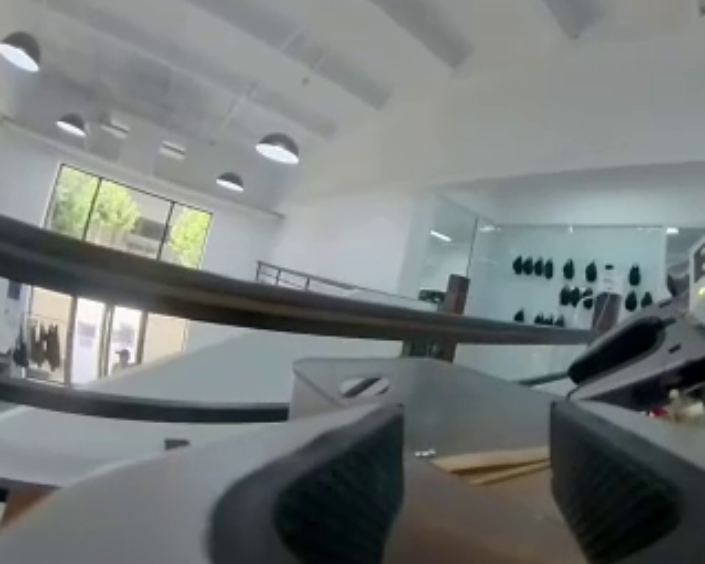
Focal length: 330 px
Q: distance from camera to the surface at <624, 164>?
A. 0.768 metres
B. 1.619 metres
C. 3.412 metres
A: B
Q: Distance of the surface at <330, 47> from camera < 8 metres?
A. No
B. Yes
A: B
